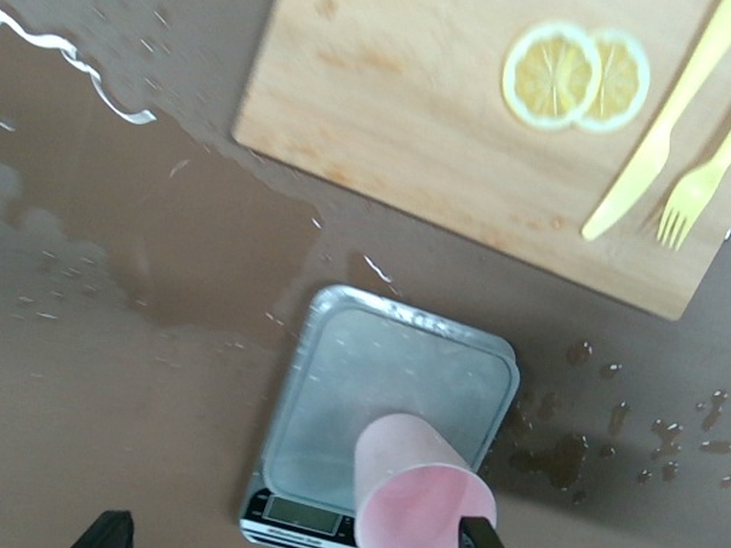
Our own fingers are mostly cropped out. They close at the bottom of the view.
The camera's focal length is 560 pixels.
<question>The gripper must shift which way to line up with the pink cup, left or right?</question>
<answer>Right</answer>
<question>If we only count the gripper's forward direction, how far is the pink cup from the fingertips? No need to be exact.</question>
<answer>13 cm</answer>
